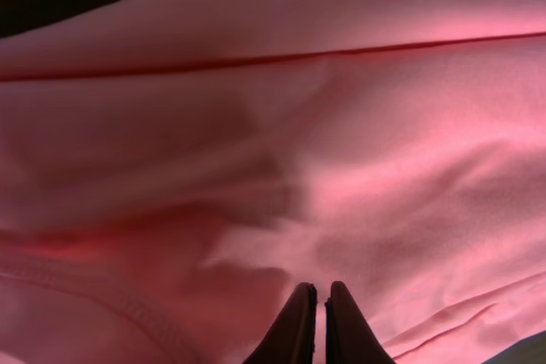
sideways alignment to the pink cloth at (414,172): 3 centimeters right.
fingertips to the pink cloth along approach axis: 3 centimeters.
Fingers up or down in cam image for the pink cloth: Up.
